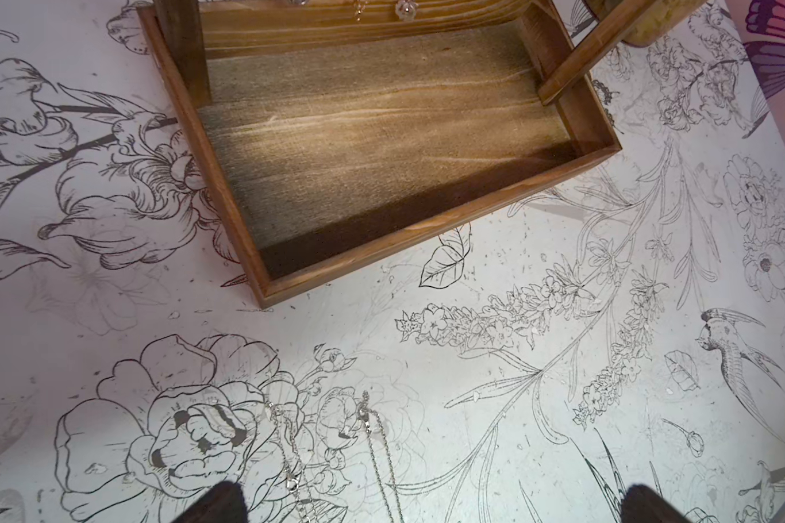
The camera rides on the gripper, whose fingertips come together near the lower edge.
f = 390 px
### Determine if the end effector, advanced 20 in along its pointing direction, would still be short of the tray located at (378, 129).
No.

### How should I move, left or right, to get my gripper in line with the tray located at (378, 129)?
Left.

